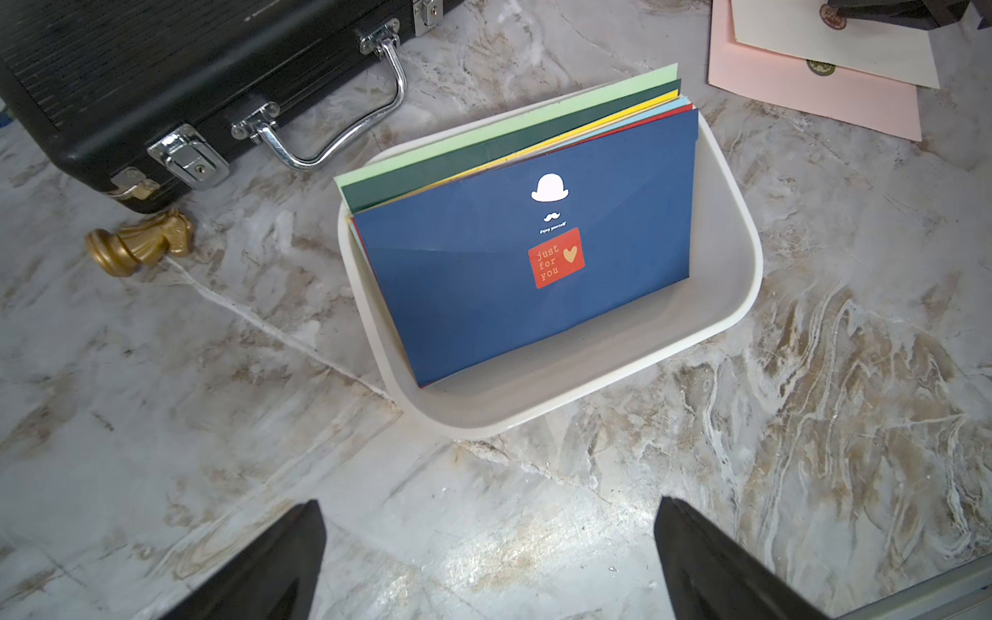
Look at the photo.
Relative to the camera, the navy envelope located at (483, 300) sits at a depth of 22 cm.
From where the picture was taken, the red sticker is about 22 cm away.
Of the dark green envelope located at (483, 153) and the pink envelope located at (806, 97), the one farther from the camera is the pink envelope.
